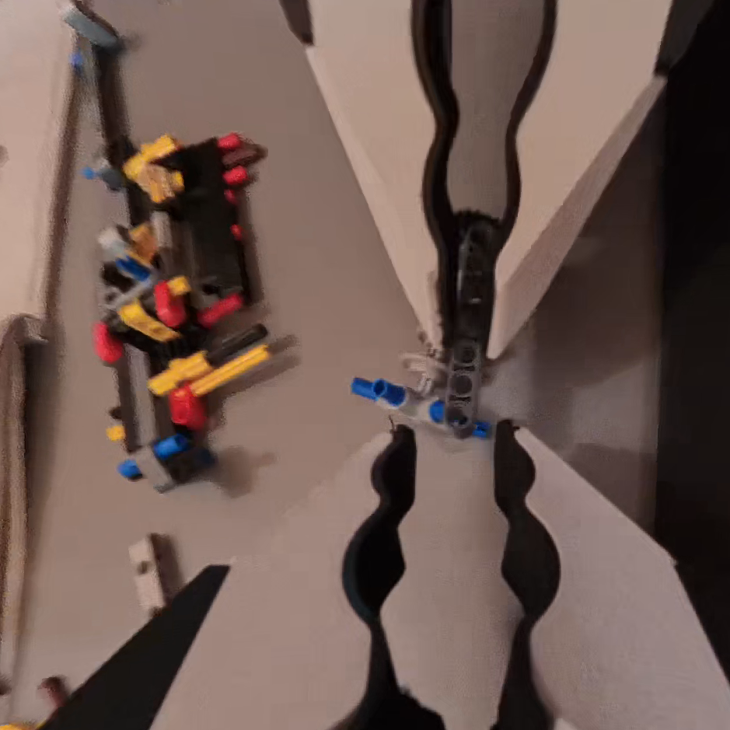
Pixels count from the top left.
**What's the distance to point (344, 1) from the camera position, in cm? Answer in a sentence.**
Point (344, 1) is at a depth of 12.5 centimetres.

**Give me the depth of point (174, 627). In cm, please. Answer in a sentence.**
Relative to the camera, point (174, 627) sits at a depth of 8.3 centimetres.

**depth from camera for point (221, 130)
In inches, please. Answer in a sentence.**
In camera coordinates, point (221, 130) has a depth of 11.0 inches.

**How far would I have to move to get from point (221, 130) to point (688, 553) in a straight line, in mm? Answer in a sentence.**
distance from point (221, 130) to point (688, 553) is roughly 235 millimetres

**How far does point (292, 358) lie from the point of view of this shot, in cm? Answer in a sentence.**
Along the camera's viewing axis, point (292, 358) is 22.0 centimetres out.

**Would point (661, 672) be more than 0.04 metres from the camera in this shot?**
Yes

